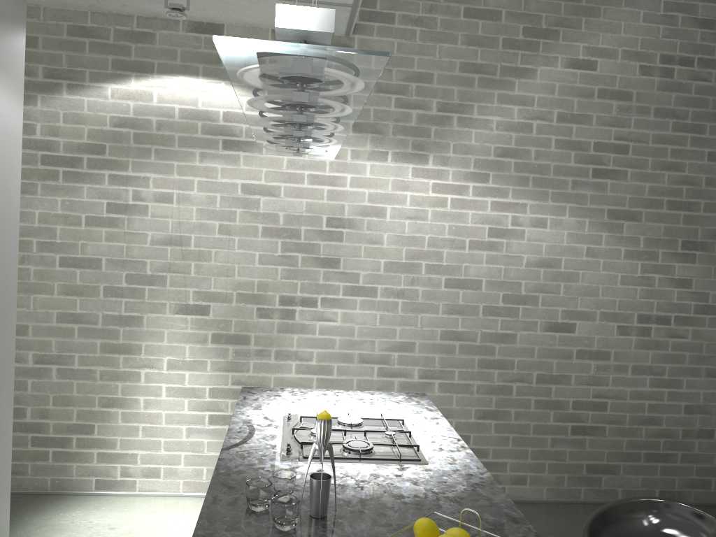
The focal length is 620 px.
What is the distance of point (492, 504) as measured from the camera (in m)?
1.82

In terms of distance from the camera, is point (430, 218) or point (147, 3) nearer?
point (147, 3)

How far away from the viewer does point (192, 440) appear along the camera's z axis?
3.98 m

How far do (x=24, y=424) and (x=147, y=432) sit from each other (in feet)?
2.45

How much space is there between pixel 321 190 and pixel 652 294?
2.36m

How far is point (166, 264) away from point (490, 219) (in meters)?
2.11

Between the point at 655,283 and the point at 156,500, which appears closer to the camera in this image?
the point at 156,500

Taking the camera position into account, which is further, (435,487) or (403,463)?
(403,463)

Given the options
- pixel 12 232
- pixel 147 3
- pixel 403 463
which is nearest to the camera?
pixel 403 463

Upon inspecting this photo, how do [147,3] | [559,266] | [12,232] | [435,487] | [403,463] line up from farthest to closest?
[559,266] → [147,3] → [12,232] → [403,463] → [435,487]

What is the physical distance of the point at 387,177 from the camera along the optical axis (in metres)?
4.00

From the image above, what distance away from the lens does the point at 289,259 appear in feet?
13.0

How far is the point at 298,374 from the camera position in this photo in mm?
4022

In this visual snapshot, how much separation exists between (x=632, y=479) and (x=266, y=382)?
2.62 meters

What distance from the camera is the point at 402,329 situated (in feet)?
13.4

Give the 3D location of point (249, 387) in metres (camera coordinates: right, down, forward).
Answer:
(-0.52, 0.57, 2.97)

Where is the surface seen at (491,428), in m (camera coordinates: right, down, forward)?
(0.90, 1.08, 4.18)

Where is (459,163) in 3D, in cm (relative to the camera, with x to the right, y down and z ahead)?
(66, -69, 405)

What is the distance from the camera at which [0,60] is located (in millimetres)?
2484

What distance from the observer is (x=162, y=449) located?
396 centimetres

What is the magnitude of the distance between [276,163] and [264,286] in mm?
781

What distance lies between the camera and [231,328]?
3.96 meters

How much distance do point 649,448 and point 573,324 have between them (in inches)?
41.1
